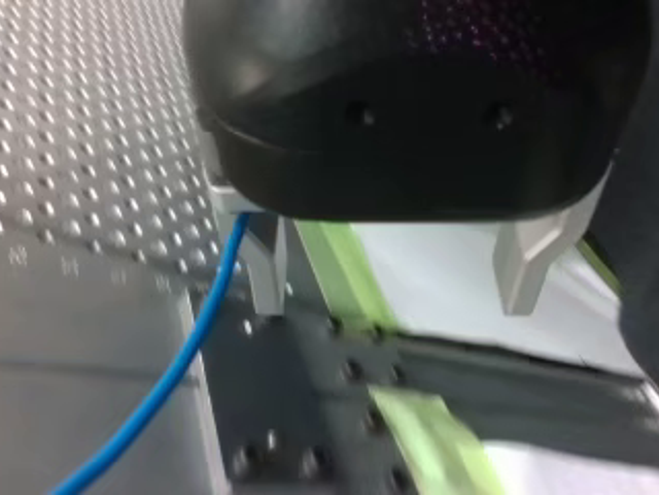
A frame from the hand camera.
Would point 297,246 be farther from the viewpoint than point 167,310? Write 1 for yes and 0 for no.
1
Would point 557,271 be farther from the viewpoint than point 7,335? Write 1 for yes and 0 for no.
1
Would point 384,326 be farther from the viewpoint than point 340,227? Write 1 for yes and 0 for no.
0
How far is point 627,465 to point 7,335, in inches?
I get 14.3 in.
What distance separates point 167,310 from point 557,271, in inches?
It's about 18.3 in.
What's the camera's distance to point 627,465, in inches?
Roughly 15.4 in.
